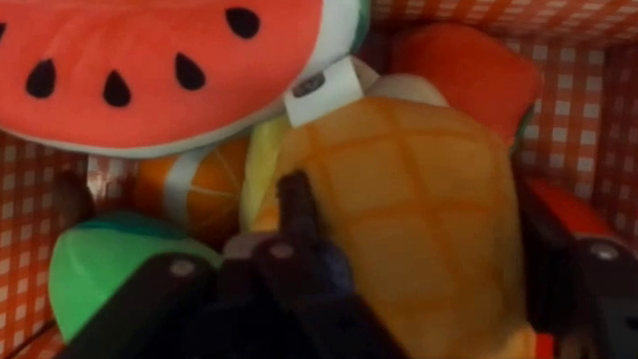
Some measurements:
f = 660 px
the pineapple toy @ (417,191) depth estimate (cm): 15
the spot at pixel (130,287) depth (from camera) (cm): 11
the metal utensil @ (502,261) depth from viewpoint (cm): not in view
more remote of the spot at pixel (2,118) and the spot at pixel (386,153): spot at pixel (2,118)
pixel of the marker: marker not found
